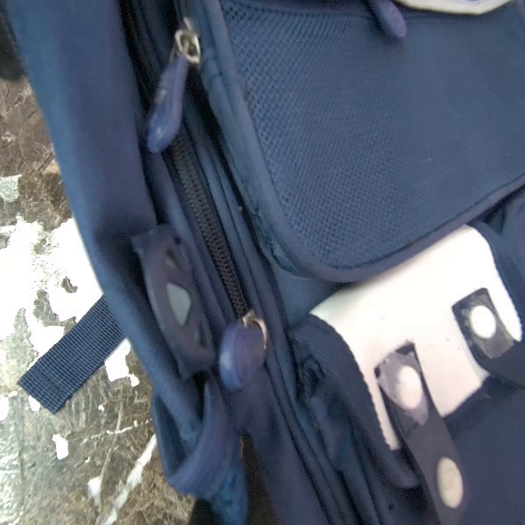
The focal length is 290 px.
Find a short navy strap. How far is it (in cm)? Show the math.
Pixel: (61, 370)
Edges: (60, 339), (94, 372)
Size in the image = sqrt((94 - 60)^2 + (372 - 339)^2) = 47 px
Real size ≈ 2.3 cm
Distance from the camera = focal length * real size / size in the image = 290 * 2.3 / 47 = 14.2 cm
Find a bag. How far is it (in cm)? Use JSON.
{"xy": [370, 248], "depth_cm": 10.8}
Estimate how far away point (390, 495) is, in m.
0.102
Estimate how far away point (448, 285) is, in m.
0.128
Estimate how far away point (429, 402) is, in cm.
10.9
